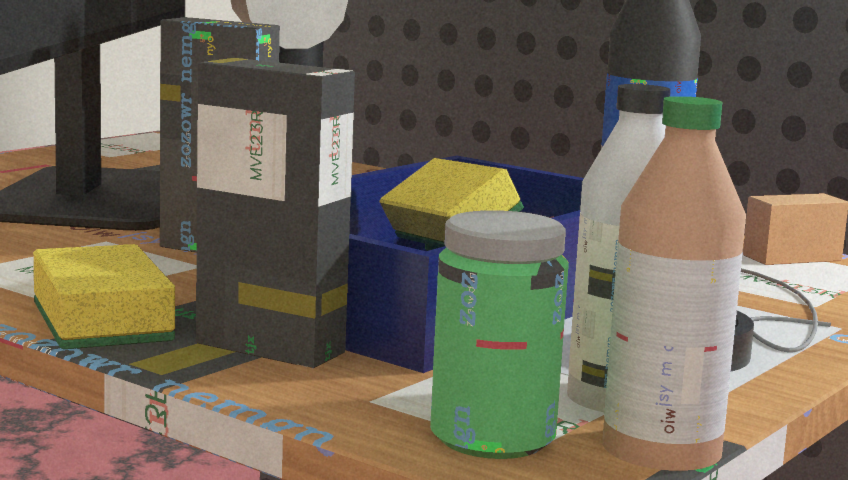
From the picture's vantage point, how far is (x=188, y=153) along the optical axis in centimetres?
114.3

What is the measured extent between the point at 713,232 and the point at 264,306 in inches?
11.96

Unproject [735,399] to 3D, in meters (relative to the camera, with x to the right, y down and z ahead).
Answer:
(0.190, 0.097, 0.871)

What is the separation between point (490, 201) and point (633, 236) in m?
0.29

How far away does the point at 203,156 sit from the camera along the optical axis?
0.90m

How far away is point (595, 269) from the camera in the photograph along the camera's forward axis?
824 mm

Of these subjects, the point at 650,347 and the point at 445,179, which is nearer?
the point at 650,347

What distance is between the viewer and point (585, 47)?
1579 millimetres

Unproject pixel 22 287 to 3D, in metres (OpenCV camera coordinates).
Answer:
(-0.291, 0.034, 1.038)

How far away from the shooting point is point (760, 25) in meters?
1.45

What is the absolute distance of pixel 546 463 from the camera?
29.83 inches

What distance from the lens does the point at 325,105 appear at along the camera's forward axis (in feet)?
2.81

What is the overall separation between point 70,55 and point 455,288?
65.4cm

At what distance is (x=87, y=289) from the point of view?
35.53 inches

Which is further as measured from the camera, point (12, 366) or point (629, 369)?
point (12, 366)

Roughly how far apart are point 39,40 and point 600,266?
544mm

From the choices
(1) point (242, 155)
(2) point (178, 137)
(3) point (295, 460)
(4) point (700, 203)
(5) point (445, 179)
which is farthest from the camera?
(2) point (178, 137)

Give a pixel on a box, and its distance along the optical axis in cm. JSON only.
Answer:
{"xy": [795, 228], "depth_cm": 120.8}
